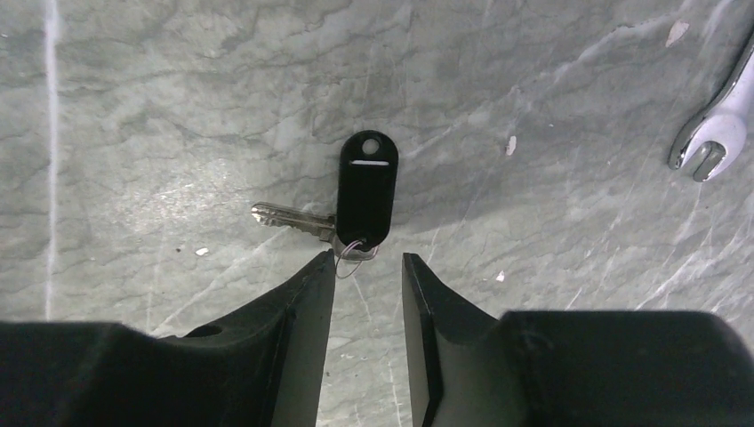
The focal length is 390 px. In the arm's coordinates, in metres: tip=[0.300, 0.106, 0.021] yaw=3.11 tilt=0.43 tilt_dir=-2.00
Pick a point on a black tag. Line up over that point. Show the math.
Black tag: at (368, 186)
Spot straight below the gripper: (365, 245)
Gap right in the picture ≈ 0.001 m
Gap up in the picture ≈ 0.026 m
Picture right, in the arm's axes = (cos(yaw), sin(yaw)) = (cos(3.11), sin(3.11)) = (-1.000, 0.032)
Picture up, in the arm's axes = (-sin(yaw), cos(yaw)) = (-0.032, -1.000)
Move = gap right × picture right + gap up × picture up = 0.001 × (-1.000, 0.032) + 0.026 × (-0.032, -1.000) = (-0.002, -0.026) m
New position = tip + move = (0.300, 0.106) + (-0.002, -0.026) = (0.298, 0.080) m
Distance to move = √((-0.002)² + (-0.026)²) = 0.026 m
Lined up before the move (within 0.02 m)? 0.026 ≥ 0.02, so no
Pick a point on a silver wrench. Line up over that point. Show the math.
Silver wrench: at (716, 134)
Spot straight below the gripper: (365, 245)
Gap right in the picture ≈ 0.155 m
Gap up in the picture ≈ 0.038 m
Picture right, in the arm's axes = (cos(yaw), sin(yaw)) = (cos(3.11), sin(3.11)) = (-1.000, 0.032)
Picture up, in the arm's axes = (-sin(yaw), cos(yaw)) = (-0.032, -1.000)
Move = gap right × picture right + gap up × picture up = 0.155 × (-1.000, 0.032) + 0.038 × (-0.032, -1.000) = (-0.156, -0.033) m
New position = tip + move = (0.300, 0.106) + (-0.156, -0.033) = (0.144, 0.073) m
Distance to move = √((-0.156)² + (-0.033)²) = 0.159 m
Lined up before the move (within 0.02 m)? 0.159 ≥ 0.02, so no
